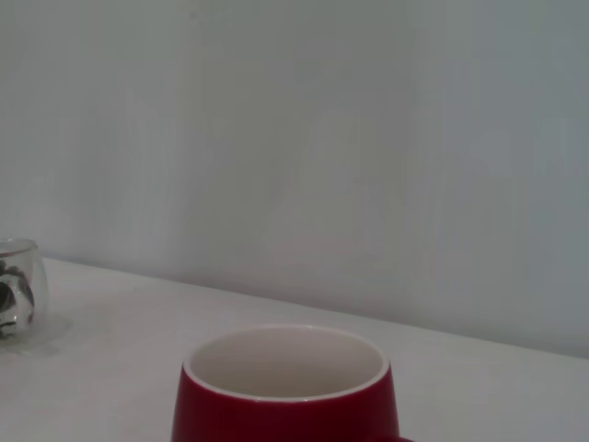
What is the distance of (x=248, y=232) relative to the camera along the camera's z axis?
0.591m

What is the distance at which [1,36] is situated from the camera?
682 millimetres

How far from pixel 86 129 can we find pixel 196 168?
0.506ft

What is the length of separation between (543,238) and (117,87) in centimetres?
46.7

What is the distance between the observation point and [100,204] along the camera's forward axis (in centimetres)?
66.6

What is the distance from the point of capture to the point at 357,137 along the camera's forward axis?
0.524 meters

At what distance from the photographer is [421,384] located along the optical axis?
431mm

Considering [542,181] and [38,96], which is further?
[38,96]

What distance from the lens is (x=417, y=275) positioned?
52.7 centimetres

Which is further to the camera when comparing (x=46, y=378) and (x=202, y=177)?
(x=202, y=177)

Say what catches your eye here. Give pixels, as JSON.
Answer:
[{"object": "glass", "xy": [17, 294]}, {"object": "red cup", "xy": [284, 404]}]

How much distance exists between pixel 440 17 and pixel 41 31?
0.459 meters

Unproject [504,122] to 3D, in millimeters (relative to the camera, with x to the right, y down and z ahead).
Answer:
(172, -84, 473)

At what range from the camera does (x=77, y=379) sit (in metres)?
0.417

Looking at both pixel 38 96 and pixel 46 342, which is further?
pixel 38 96

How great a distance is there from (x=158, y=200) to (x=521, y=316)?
0.395 metres

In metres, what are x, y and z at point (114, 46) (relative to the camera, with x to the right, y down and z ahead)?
(-0.205, -0.193, 0.618)

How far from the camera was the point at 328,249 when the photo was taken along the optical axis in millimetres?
557
